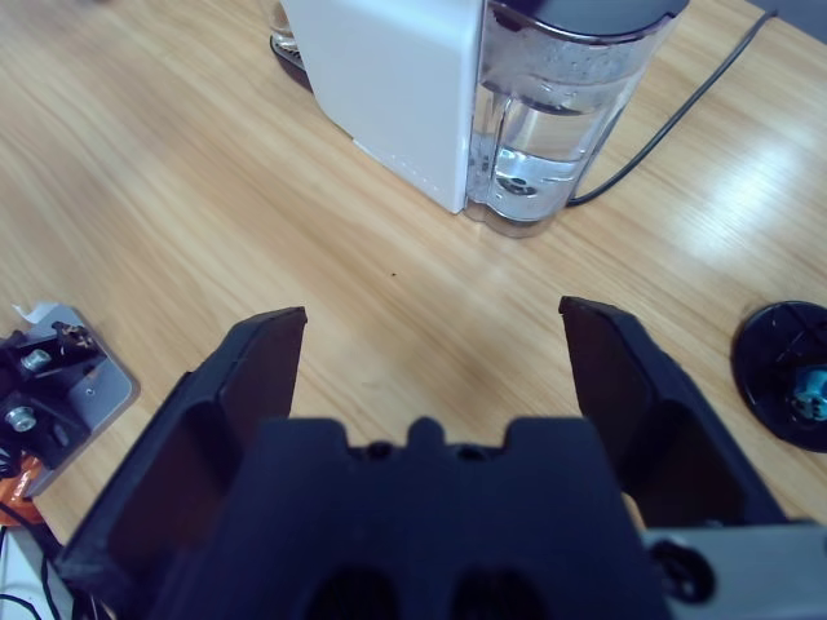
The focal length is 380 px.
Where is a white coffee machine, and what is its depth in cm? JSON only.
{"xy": [387, 78], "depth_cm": 25.1}
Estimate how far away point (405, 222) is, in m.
0.328
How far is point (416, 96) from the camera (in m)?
0.243
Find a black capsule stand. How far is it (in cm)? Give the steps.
Location: (781, 357)
Opposite edges: (778, 302), (778, 437)
Size in the image = 437 - 302 = 135 px
Real size ~ 9.9 cm
Depth = focal length * real size / size in the image = 380 * 9.9 / 135 = 27.9 cm
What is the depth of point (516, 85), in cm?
19.5
